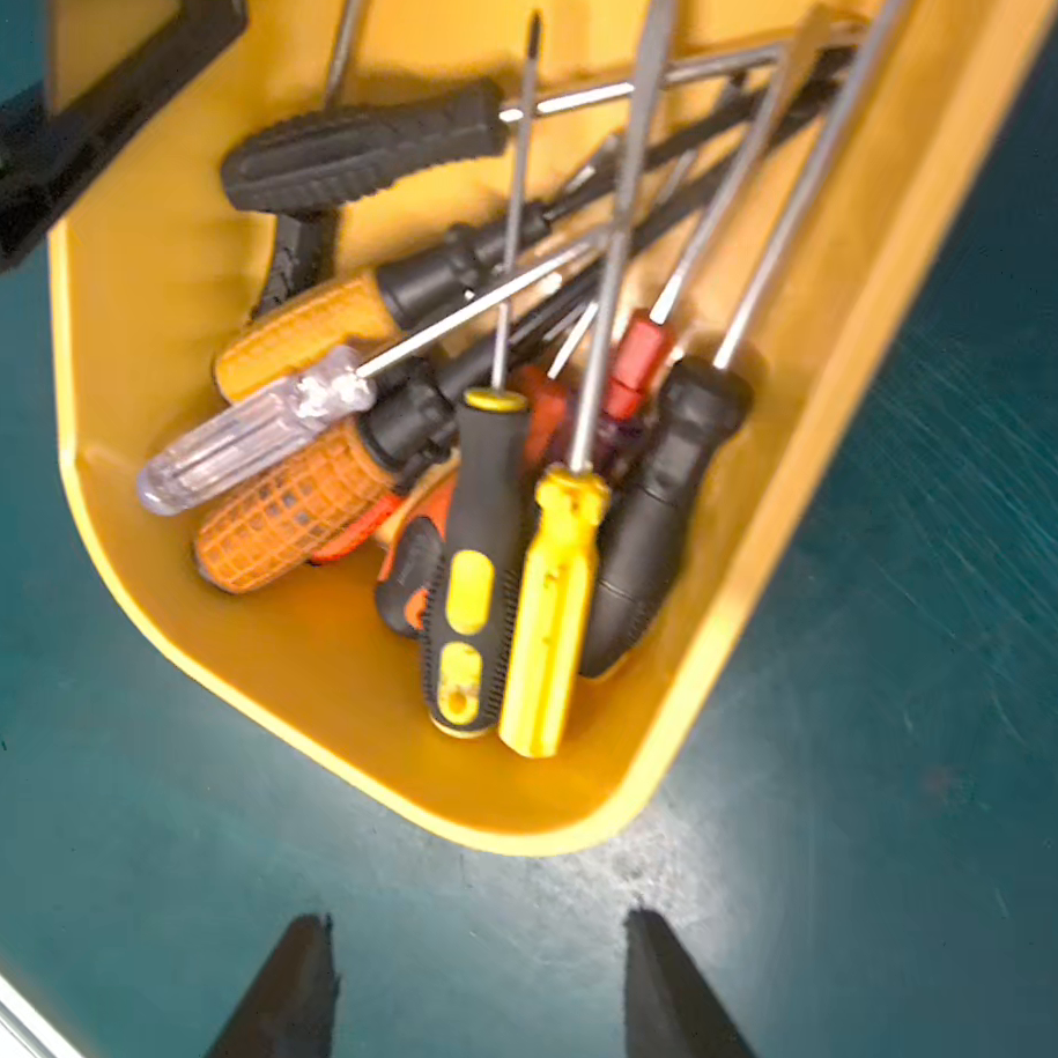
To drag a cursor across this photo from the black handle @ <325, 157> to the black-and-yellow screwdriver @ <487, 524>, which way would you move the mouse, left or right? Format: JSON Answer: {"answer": "right"}
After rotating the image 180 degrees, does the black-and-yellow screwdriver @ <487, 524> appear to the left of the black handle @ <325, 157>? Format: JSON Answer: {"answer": "yes"}
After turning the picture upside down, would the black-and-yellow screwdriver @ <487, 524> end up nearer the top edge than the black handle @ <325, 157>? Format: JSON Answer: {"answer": "yes"}
